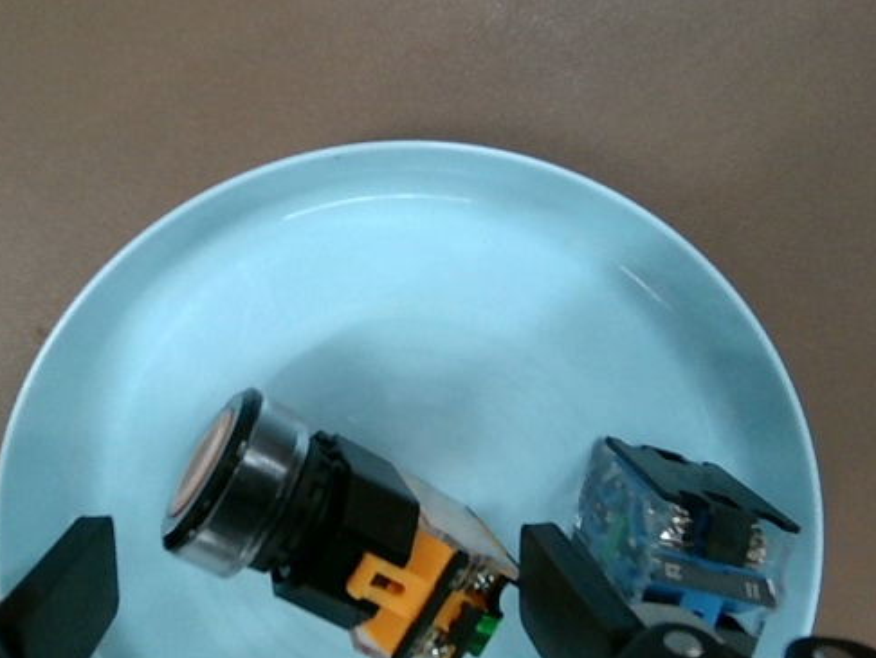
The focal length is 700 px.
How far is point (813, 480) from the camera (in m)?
0.150
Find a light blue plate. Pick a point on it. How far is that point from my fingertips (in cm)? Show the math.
Where the fingertips would meet: at (324, 529), depth ≈ 16.4 cm
Light blue plate: at (467, 310), depth ≈ 16.7 cm
Forward = object depth - fingertip depth = 16.7 - 16.4 = 0.3 cm
Right of the fingertips ≈ 3.4 cm
Down from the fingertips ≈ -5.1 cm
Total distance = √(forward² + right² + down²) = √(0.3² + 3.4² + (-5.1)²) = 6.1 cm
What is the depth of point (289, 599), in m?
0.132
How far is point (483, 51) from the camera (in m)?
0.164
